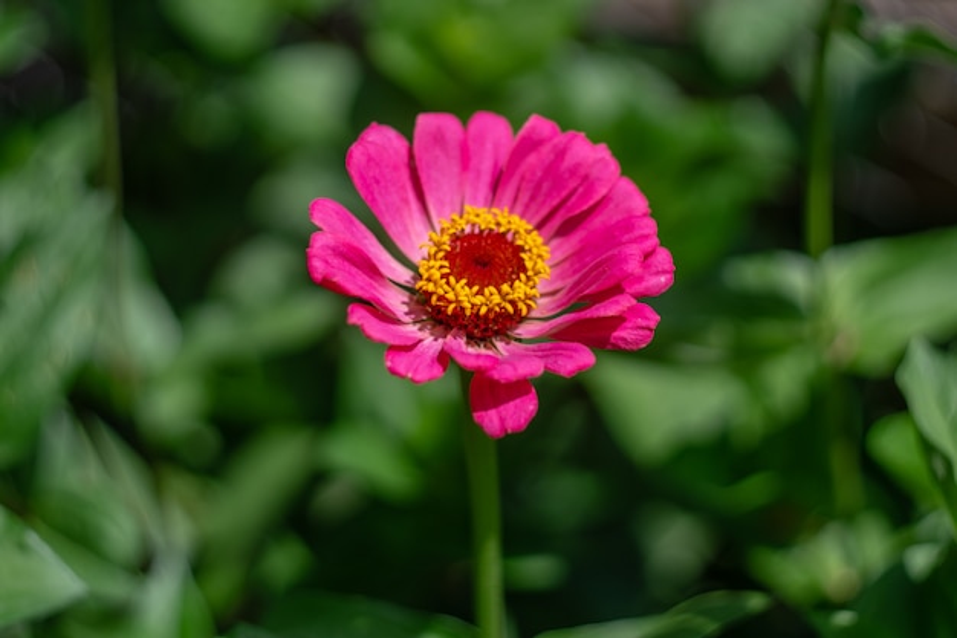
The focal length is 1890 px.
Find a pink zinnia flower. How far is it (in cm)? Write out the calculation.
Location: (491, 254)
Endpoints: (311, 214), (662, 291)
Apparent size = sqrt((662 - 311)**2 + (291 - 214)**2) = 359 px
Physical size ~ 6.3 cm
Depth = focal length * physical size / apparent size = 1890 * 6.3 / 359 = 33.2 cm
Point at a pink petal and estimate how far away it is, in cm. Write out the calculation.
Location: (601, 325)
Endpoints: (517, 331), (658, 320)
Apparent size = sqrt((658 - 517)**2 + (331 - 320)**2) = 141 px
Physical size ~ 2.3 cm
Depth = focal length * physical size / apparent size = 1890 * 2.3 / 141 = 30.8 cm
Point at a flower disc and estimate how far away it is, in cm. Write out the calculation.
Location: (482, 271)
Endpoints: (442, 323), (522, 219)
Apparent size = sqrt((522 - 442)**2 + (323 - 219)**2) = 131 px
Physical size ~ 2.3 cm
Depth = focal length * physical size / apparent size = 1890 * 2.3 / 131 = 33.2 cm
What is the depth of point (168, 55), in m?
0.498
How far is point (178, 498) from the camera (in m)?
0.433
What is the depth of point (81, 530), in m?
0.379
